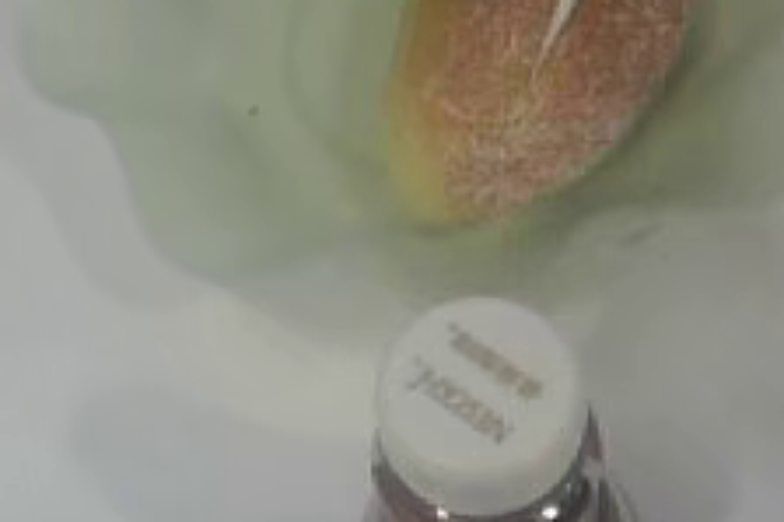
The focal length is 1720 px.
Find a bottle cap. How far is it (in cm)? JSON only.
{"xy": [481, 401], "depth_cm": 25.8}
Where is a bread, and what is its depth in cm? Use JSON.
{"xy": [551, 1], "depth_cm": 40.3}
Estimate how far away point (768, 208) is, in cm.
44.1
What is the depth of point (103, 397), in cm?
45.4
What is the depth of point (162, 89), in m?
0.46
